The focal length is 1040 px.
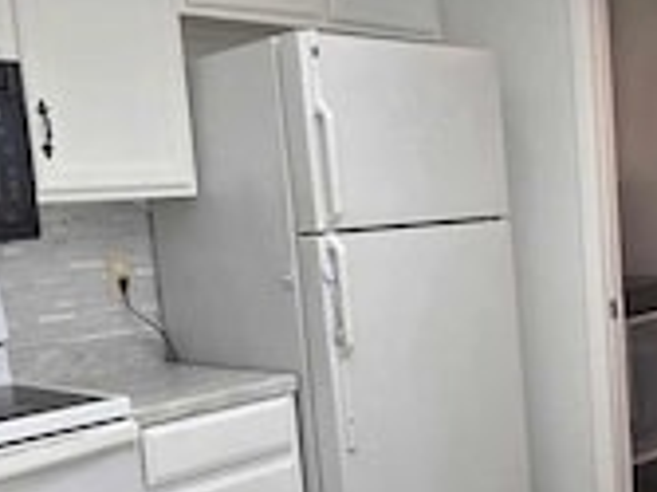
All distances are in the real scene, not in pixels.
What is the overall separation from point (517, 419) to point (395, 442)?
18.2 inches

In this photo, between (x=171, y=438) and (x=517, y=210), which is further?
(x=517, y=210)

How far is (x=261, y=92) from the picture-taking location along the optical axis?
2576 millimetres

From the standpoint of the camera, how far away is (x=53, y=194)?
2499 millimetres

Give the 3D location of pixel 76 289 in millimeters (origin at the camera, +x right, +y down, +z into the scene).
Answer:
(-618, 120, 2827)

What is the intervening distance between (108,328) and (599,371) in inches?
53.4

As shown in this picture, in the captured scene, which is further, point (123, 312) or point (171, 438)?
point (123, 312)

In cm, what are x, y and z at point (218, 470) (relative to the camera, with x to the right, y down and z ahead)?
(-24, 52, 244)

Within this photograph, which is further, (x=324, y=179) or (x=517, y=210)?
(x=517, y=210)

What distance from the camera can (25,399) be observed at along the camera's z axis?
239 centimetres

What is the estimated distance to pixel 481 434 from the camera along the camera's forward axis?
281 centimetres

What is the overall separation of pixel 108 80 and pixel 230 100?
0.92 ft

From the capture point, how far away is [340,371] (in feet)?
8.23

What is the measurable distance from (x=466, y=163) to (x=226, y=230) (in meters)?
0.65

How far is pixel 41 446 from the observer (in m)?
2.13

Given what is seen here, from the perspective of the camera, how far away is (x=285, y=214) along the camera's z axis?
8.35ft

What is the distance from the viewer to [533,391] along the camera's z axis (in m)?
3.11

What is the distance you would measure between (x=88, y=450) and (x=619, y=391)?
1.51 metres

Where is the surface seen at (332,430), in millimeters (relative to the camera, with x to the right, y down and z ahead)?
(23, 448, 2518)

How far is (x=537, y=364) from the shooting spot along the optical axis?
10.1ft

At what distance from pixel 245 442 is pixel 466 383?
2.10 feet
